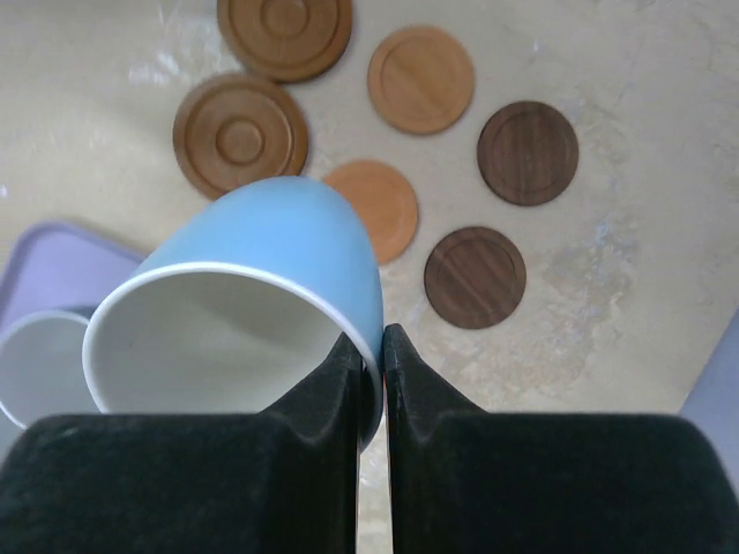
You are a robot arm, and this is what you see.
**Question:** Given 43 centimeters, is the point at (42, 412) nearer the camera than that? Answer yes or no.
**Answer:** Yes

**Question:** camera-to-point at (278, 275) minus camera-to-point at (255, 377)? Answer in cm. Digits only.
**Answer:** -6.6

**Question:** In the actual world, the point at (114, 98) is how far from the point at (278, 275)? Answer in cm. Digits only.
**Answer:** 36.4

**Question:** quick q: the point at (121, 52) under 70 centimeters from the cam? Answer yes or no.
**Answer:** Yes

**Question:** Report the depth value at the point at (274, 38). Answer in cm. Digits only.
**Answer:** 37.1

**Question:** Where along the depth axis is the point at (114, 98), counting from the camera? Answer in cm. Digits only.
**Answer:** 37.4

